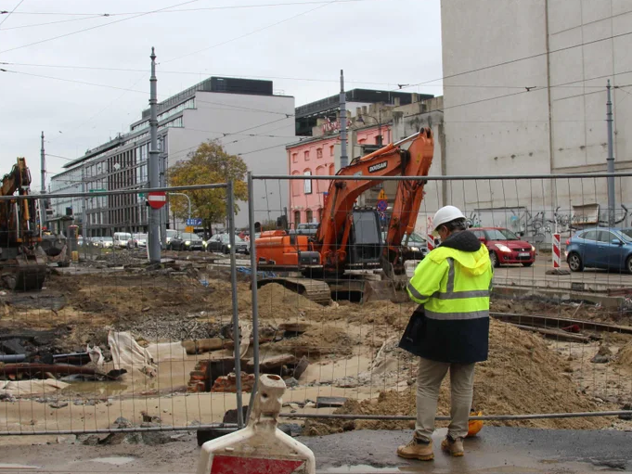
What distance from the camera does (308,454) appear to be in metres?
2.80

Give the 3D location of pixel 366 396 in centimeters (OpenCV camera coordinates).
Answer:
(53, 168, 798)

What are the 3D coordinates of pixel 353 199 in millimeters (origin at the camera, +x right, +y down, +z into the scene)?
(834, -826, 17073)

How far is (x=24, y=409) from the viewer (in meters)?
7.39

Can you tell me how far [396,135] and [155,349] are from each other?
140 feet

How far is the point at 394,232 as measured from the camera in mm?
16433

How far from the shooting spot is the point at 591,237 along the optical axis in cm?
1001

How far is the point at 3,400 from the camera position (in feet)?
25.1

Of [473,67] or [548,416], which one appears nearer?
[548,416]

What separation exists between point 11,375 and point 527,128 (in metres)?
37.5

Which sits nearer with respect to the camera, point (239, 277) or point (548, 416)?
point (548, 416)

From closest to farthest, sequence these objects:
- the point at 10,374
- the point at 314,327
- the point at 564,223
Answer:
the point at 564,223 → the point at 10,374 → the point at 314,327

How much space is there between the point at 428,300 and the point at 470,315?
318mm

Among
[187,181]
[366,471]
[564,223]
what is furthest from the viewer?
[187,181]

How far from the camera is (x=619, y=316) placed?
1329 centimetres

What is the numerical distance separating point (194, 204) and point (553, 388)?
5356 centimetres

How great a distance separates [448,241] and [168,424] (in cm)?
337

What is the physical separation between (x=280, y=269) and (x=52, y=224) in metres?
25.7

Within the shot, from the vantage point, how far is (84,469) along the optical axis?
5.48 meters

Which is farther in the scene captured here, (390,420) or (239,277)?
(239,277)

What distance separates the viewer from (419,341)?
5369mm

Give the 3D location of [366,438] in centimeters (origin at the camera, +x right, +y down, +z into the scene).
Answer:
(40, 160, 603)

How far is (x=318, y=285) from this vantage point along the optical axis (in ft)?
55.5
